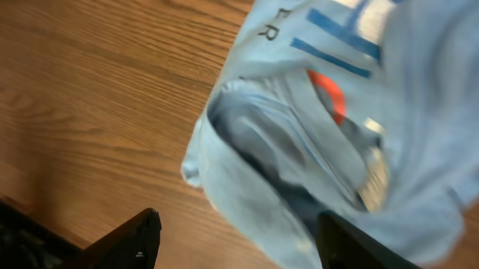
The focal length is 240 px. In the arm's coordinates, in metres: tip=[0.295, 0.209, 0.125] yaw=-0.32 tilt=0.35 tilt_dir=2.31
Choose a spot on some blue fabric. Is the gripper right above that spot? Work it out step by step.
Blue fabric: pixel (278, 163)
Where the gripper would land: (271, 158)
Offset right in the picture ≈ 0.006 m
Offset up in the picture ≈ -0.003 m
Picture right, in the arm's axes = (cos(yaw), sin(yaw)) = (cos(-0.32), sin(-0.32)) = (0.949, -0.315)
Picture up, in the arm's axes = (-sin(yaw), cos(yaw)) = (0.315, 0.949)
Move = offset right × picture right + offset up × picture up = 0.006 × (0.949, -0.315) + (-0.003) × (0.315, 0.949) = (0.005, -0.005) m
Goal = tip + move = (0.295, 0.209) + (0.005, -0.005) = (0.300, 0.204) m
Length of the move = √(0.005² + (-0.005)²) = 0.007 m
Lined up (within 0.02 m)? 0.007 < 0.02, so yes
